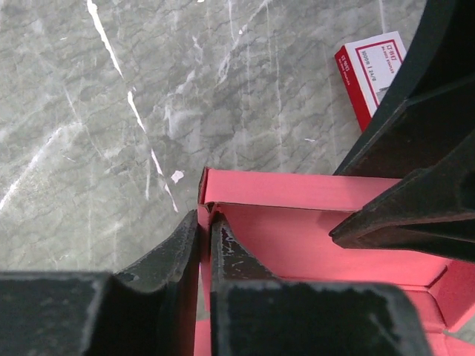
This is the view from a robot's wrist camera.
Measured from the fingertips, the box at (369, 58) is 6in away.
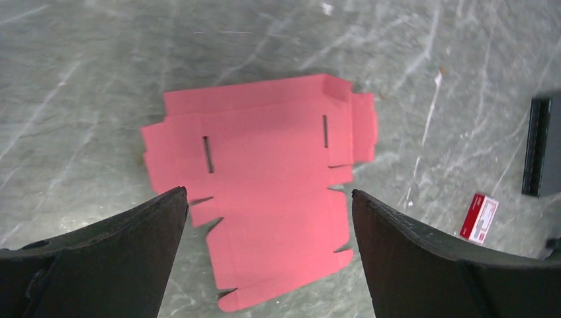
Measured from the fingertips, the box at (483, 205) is 16in away.
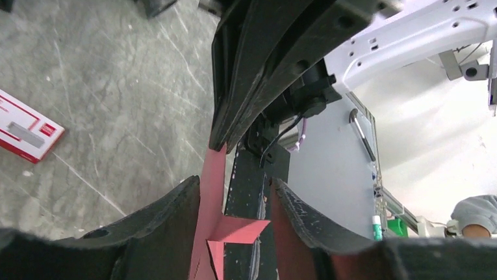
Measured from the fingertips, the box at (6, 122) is 9in away.
